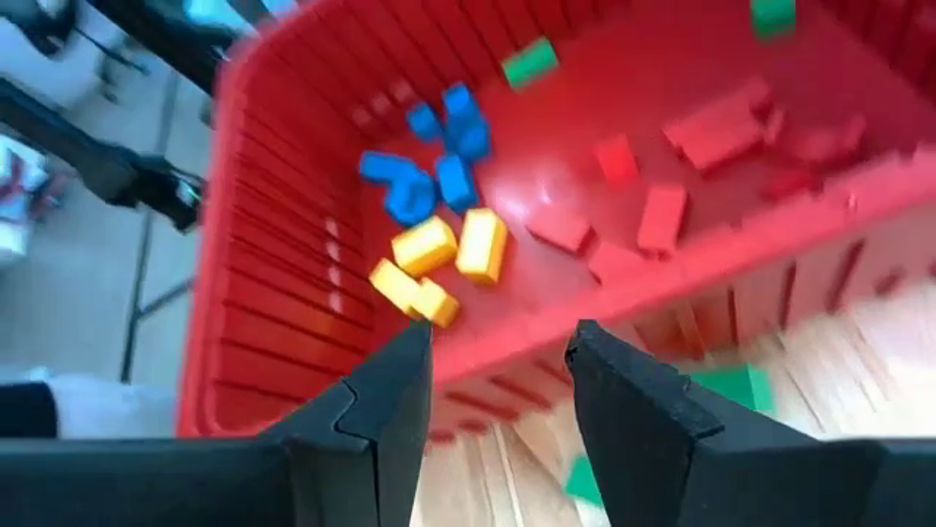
What left-right and up-down translation of the end effector aligns it with the small green block @ <739, 382>, leaving depth alone? [centimetres]
Right: 16.7 cm, then down: 12.7 cm.
How far apart sideways are the gripper tips and the shorter red block @ <667, 199>, and in what direction? [centimetres]
Right: 16.6 cm.
gripper pushed 8 cm where it points... still short of the small green block @ <739, 382>?
Yes.
